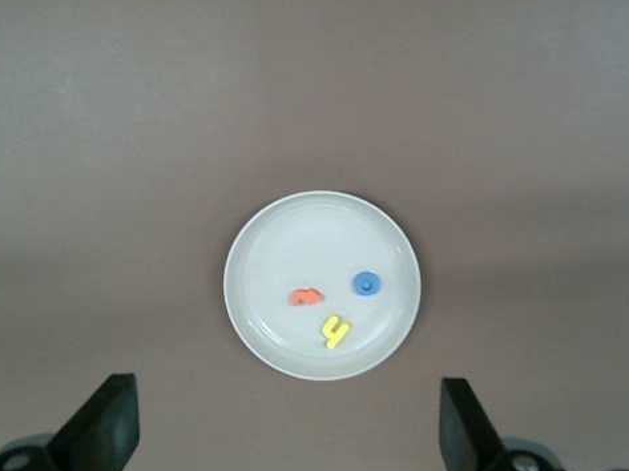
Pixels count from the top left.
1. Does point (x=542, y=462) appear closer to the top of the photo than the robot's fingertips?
no
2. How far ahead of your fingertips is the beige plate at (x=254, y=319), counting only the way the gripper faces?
14.5 inches
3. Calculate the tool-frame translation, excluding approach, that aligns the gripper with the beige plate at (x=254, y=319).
left by 2.5 inches, then down by 4.2 inches
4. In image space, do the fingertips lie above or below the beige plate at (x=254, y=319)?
below
